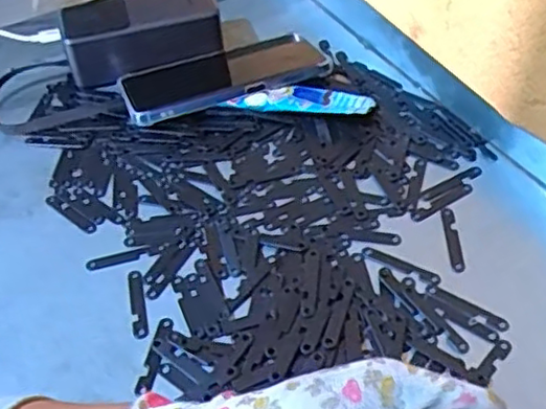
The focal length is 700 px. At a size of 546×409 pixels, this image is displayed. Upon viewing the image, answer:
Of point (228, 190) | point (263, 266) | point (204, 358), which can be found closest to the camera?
point (204, 358)

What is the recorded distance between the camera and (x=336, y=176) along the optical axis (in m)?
0.501

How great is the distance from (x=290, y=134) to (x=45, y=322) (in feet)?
0.724

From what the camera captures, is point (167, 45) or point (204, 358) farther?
point (167, 45)

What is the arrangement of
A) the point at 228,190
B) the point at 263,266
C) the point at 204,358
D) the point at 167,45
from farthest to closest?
the point at 167,45, the point at 228,190, the point at 263,266, the point at 204,358

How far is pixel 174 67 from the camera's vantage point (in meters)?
0.603

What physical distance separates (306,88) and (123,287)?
21.9cm

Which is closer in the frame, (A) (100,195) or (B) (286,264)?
(B) (286,264)

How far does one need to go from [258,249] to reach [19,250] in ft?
0.526

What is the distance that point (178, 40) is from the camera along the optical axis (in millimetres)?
585

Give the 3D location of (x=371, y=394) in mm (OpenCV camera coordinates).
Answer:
(36, 70, 257)

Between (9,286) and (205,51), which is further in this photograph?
(205,51)

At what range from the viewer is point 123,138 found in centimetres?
54.3

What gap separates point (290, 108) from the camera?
21.38 inches

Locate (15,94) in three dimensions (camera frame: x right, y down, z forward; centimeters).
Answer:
(-21.1, -9.0, 58.2)

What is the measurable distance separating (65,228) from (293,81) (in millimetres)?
208

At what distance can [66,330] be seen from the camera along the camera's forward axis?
42.7 cm

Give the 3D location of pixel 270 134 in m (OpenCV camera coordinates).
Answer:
(-0.002, -0.053, 0.534)

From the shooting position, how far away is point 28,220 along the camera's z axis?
19.36 inches

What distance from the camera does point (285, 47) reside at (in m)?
0.647

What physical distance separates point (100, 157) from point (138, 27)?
111 millimetres

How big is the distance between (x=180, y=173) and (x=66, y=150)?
9.7 cm

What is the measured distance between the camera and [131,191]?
508 mm
